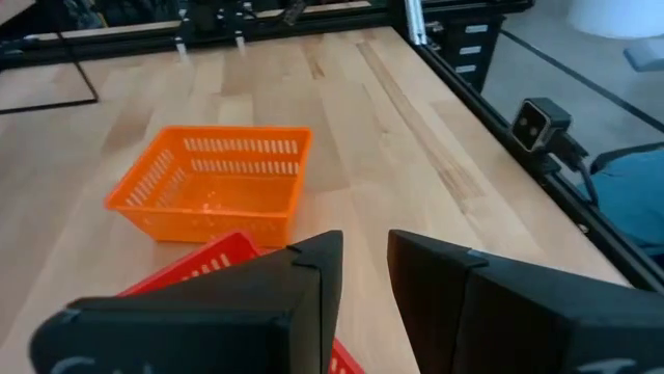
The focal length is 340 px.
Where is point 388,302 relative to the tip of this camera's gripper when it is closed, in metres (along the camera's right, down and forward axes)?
(0.031, 0.067, 0.146)

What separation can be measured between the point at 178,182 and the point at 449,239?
279 millimetres

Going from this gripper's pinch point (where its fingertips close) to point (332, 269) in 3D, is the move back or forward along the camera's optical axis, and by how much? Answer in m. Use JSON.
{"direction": "back", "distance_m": 0.031}

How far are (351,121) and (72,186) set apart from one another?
33.4 centimetres

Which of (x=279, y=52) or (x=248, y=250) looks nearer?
(x=248, y=250)

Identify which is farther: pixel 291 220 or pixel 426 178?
pixel 426 178

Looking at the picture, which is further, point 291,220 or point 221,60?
point 221,60

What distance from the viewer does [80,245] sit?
12.01 inches

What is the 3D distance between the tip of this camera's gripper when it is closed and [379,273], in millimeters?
176

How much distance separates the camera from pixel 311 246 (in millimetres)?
84

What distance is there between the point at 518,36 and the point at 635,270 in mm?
3293

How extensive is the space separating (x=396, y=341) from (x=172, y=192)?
0.260 meters

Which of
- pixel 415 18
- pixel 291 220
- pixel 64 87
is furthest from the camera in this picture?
pixel 415 18

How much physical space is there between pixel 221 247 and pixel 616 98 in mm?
2641

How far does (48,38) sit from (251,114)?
52.0cm

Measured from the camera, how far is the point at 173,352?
35 mm

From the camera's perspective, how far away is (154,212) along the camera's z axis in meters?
0.271

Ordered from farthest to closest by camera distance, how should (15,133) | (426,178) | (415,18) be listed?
(415,18), (15,133), (426,178)

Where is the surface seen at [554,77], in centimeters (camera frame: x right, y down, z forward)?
(155.4, -79.9, 235.1)

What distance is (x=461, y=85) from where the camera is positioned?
0.517 meters

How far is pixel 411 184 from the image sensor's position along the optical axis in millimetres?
355

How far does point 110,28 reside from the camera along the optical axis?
691mm

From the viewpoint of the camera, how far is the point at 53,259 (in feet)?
0.968

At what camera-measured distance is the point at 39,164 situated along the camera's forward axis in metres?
0.397

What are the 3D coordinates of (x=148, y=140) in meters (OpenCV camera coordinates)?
(-0.237, -0.063, 0.426)

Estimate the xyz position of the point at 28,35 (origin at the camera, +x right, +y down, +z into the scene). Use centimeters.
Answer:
(-61.2, -30.9, 66.6)

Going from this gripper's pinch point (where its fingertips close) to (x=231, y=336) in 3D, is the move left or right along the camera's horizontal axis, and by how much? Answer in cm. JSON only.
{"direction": "left", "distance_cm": 2.1}
